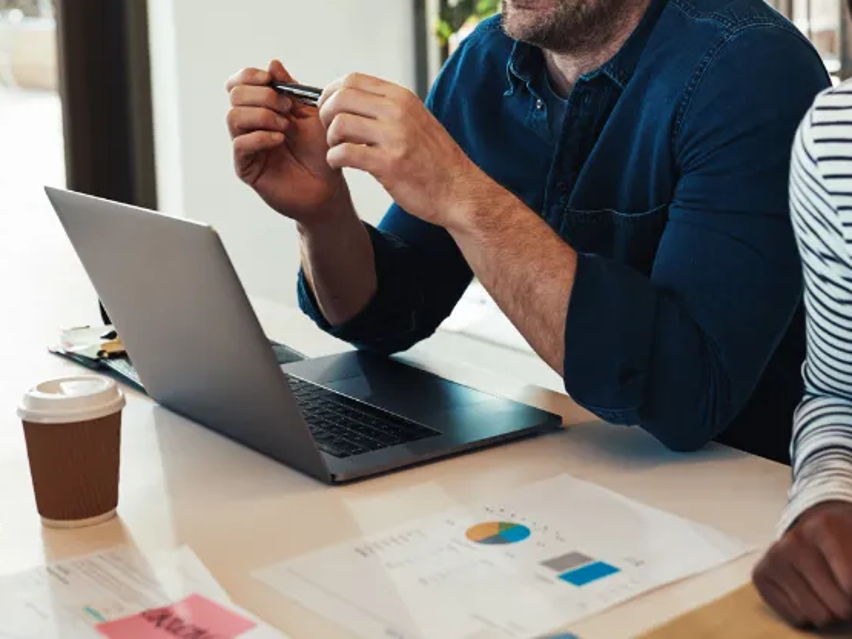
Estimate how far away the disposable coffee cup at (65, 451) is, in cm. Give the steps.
Endpoints: (70, 376), (69, 527)
Physical size: about 11.2 cm
Size in pixels = sqrt((70 - 69)^2 + (527 - 376)^2) = 151 px
Focal length: about 1370 px
Depth = focal length * physical size / size in pixels = 1370 * 11.2 / 151 = 101.6 cm
